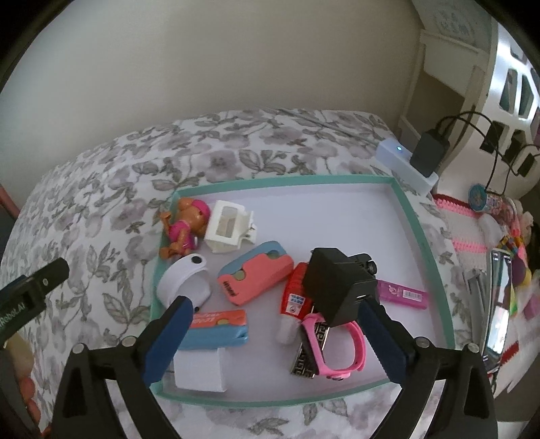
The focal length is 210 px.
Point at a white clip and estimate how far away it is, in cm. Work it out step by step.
Location: (227, 230)
Edge pixels: (225, 252), (238, 204)
Size in pixels = √((238 - 225)² + (252 - 204)²) = 50 px
Physical size ≈ 5.3 cm
Depth = focal length × physical size / size in pixels = 210 × 5.3 / 50 = 22.3 cm
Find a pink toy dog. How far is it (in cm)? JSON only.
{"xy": [187, 225], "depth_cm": 19.9}
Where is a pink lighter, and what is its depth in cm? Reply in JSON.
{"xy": [403, 294], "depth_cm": 17.4}
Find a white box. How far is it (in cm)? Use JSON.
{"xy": [198, 371], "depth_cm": 13.4}
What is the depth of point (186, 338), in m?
0.137
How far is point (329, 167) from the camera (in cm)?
28.7
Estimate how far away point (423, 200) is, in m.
0.257
